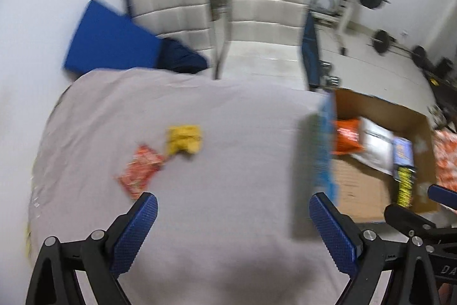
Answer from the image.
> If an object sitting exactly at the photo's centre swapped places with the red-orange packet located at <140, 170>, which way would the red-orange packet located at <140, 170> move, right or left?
right
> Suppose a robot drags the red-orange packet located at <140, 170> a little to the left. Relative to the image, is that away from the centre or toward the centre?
away from the centre
